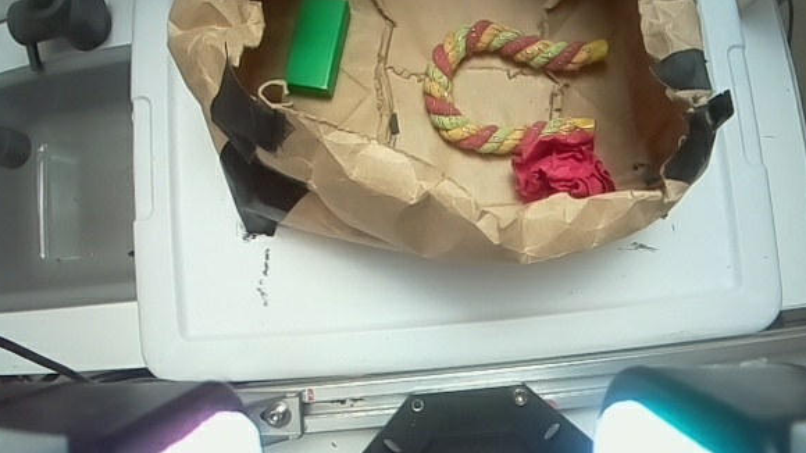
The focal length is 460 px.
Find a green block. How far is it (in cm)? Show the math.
Location: (321, 22)
Edges: (292, 39), (342, 50)
Apparent span = sqrt((342 - 292)^2 + (50 - 39)^2) = 51 px
Actual span: about 3.2 cm
Distance from the camera = focal length * actual span / apparent span = 460 * 3.2 / 51 = 28.9 cm
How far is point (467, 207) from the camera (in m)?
0.183
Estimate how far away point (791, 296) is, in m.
0.278
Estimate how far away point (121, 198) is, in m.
0.297
